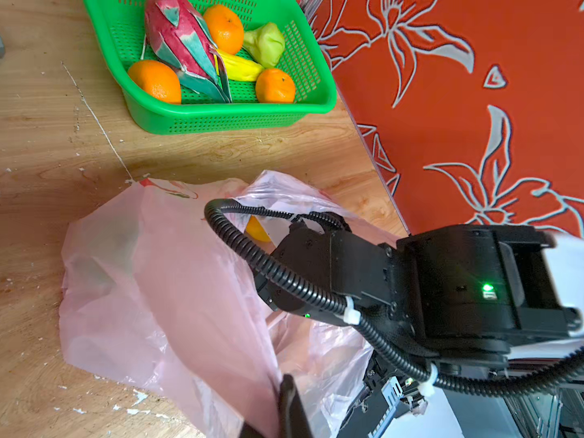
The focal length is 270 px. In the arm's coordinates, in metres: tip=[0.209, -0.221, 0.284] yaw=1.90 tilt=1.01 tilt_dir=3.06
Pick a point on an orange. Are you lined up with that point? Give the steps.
Orange: at (150, 73)
Where the gripper would land, going straight down: (272, 389)
Error right in the picture ≈ -0.061 m
Error up in the picture ≈ 0.321 m
Picture right, in the arm's axes = (cos(yaw), sin(yaw)) = (cos(1.90), sin(1.90)) = (-0.323, 0.946)
Picture up, in the arm's axes = (-sin(yaw), cos(yaw)) = (-0.946, -0.323)
Move = error right × picture right + error up × picture up = -0.061 × (-0.323, 0.946) + 0.321 × (-0.946, -0.323) = (-0.284, -0.161) m
New position = tip + move = (0.209, -0.221) + (-0.284, -0.161) = (-0.075, -0.382) m
Distance to move = √((-0.284)² + (-0.161)²) = 0.326 m
Lined up (within 0.02 m)? 0.326 ≥ 0.02, so no
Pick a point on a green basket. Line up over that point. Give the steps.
Green basket: at (201, 115)
Where the gripper would land, going straight down: (272, 389)
Error right in the picture ≈ 0.004 m
Error up in the picture ≈ 0.270 m
Picture right, in the arm's axes = (cos(yaw), sin(yaw)) = (cos(1.90), sin(1.90)) = (-0.323, 0.946)
Picture up, in the arm's axes = (-sin(yaw), cos(yaw)) = (-0.946, -0.323)
Move = error right × picture right + error up × picture up = 0.004 × (-0.323, 0.946) + 0.270 × (-0.946, -0.323) = (-0.257, -0.083) m
New position = tip + move = (0.209, -0.221) + (-0.257, -0.083) = (-0.048, -0.304) m
Distance to move = √((-0.257)² + (-0.083)²) = 0.270 m
Already lined up (within 0.02 m)? 0.270 ≥ 0.02, so no
